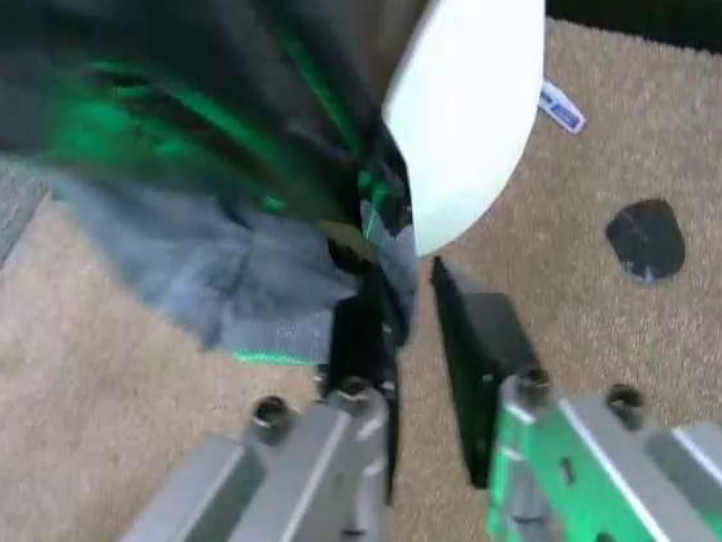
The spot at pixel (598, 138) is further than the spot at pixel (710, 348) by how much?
Approximately 3.6 inches.
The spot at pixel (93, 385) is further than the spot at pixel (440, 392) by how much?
Approximately 3.9 inches.
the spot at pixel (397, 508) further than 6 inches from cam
Yes.
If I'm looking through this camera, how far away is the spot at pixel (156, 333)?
Approximately 19.1 inches.
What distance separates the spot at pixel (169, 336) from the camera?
Approximately 18.8 inches.
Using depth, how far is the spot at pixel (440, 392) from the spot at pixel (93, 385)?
Approximately 15.4 inches.
